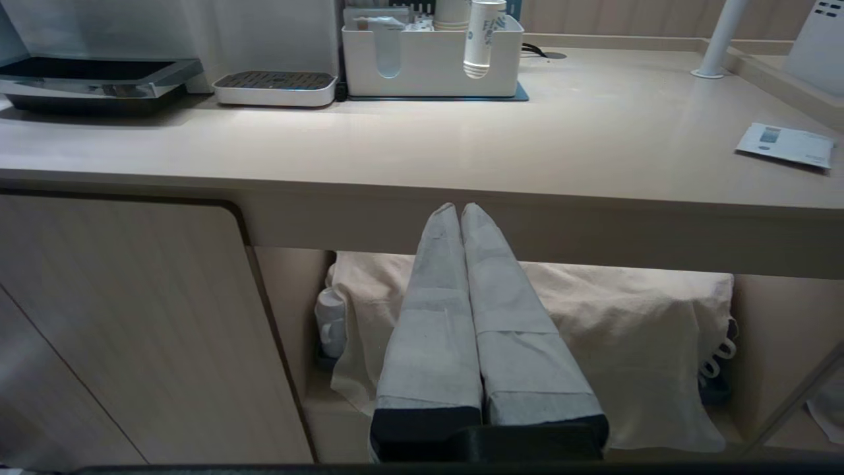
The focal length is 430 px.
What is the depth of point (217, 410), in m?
0.811
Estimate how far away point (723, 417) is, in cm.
78.9
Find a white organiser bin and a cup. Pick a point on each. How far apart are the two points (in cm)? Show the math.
White organiser bin: at (423, 61), depth ≈ 67.7 cm
Cup: at (488, 18), depth ≈ 65.2 cm
Gap across the image ≈ 11.4 cm
Depth gap = 67.7 − 65.2 = 2.5 cm
Total distance = √(gap across the image² + depth gap²) = √(11.4² + 2.5²) = 11.7 cm
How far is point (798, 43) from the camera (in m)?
0.742
